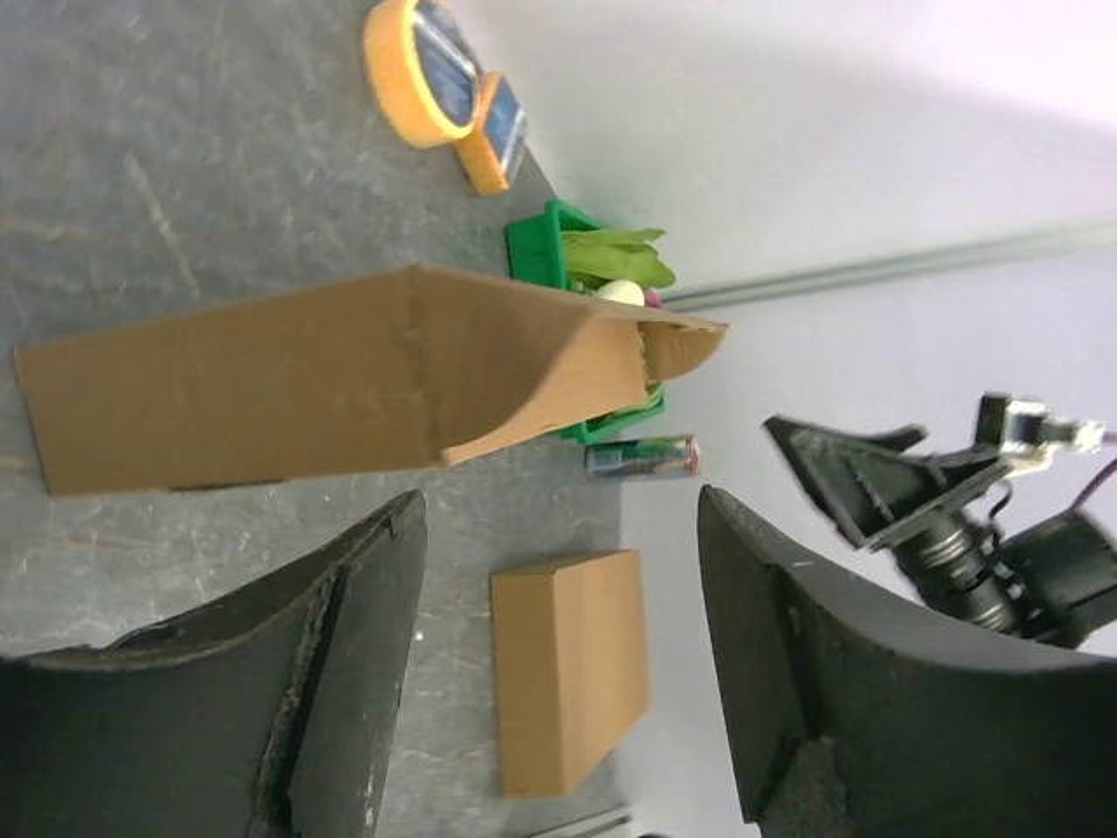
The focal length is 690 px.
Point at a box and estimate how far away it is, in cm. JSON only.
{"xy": [568, 615], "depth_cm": 59.1}
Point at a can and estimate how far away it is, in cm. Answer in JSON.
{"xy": [653, 454], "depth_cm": 82.8}
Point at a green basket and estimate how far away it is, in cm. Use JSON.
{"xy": [536, 262], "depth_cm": 68.4}
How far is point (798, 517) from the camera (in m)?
0.933
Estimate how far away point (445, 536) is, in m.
0.538
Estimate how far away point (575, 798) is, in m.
0.722
